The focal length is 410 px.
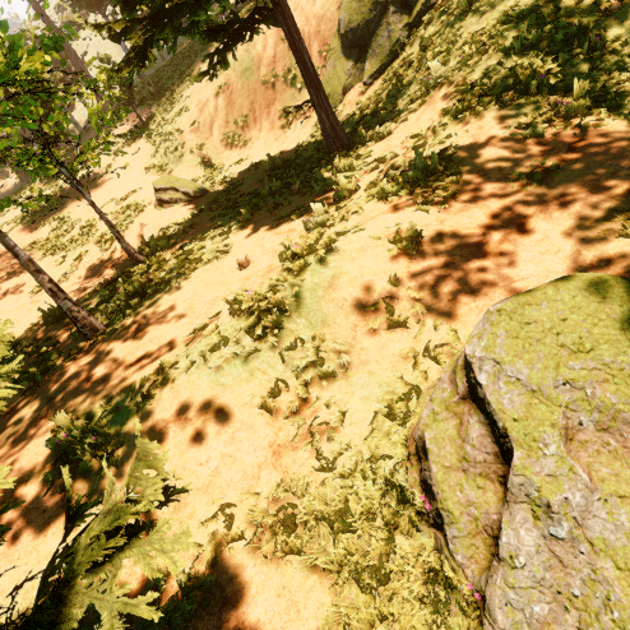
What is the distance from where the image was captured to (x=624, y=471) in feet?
8.98

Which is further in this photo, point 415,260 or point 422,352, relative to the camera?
point 415,260

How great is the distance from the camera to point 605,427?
9.35 feet

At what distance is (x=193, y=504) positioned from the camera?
4.69 meters

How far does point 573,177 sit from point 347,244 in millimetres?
3618

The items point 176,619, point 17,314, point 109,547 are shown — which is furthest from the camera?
point 17,314

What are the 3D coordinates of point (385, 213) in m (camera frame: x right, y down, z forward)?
(1.20, -1.73, 7.07)

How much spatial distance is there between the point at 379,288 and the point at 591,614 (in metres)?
3.90

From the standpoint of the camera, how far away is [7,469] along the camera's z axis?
3429 millimetres

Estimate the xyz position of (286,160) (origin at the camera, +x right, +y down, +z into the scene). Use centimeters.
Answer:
(-102, -535, 1424)

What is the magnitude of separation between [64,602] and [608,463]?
3638mm

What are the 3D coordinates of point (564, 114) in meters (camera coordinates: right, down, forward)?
(4.51, -3.63, 7.60)

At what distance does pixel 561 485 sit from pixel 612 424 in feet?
1.83

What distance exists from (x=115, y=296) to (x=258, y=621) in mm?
8462

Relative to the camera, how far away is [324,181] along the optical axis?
1018 cm

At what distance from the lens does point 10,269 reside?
15.9m

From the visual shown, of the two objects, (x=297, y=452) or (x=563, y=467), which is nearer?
(x=563, y=467)

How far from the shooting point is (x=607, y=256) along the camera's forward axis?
16.5 feet

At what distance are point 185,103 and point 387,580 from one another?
22198 mm

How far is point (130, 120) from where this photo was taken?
25242 millimetres

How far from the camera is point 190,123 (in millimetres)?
19009

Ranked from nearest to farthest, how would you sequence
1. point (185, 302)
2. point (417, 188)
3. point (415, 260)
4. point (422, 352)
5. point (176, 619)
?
point (176, 619)
point (422, 352)
point (415, 260)
point (417, 188)
point (185, 302)
